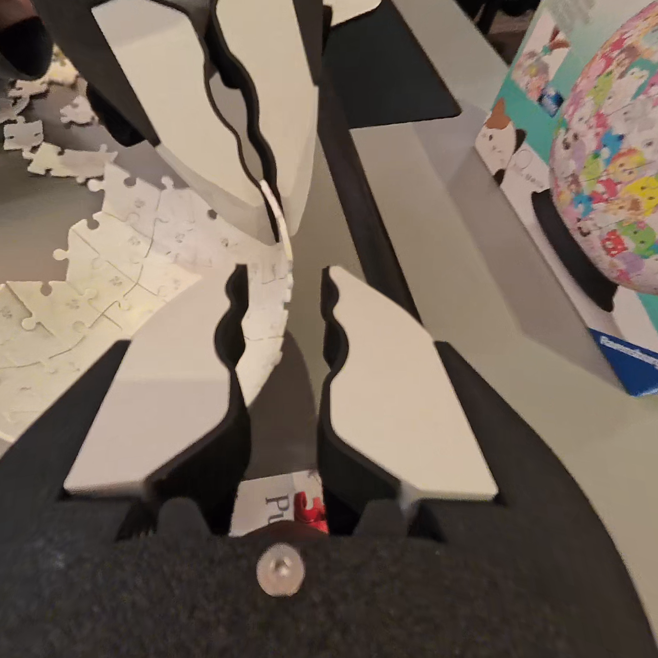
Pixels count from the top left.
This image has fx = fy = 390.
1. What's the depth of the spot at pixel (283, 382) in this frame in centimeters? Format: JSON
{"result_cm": 20.0}
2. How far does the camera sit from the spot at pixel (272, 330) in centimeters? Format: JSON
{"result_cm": 16.0}
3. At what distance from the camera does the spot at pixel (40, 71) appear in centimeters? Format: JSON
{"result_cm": 21.9}
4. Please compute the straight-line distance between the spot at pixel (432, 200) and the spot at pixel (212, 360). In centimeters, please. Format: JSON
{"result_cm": 22.4}
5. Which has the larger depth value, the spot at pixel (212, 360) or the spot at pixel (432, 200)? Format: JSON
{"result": "spot at pixel (432, 200)"}
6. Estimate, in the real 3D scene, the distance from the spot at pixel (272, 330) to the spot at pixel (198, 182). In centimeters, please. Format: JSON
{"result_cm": 6.5}
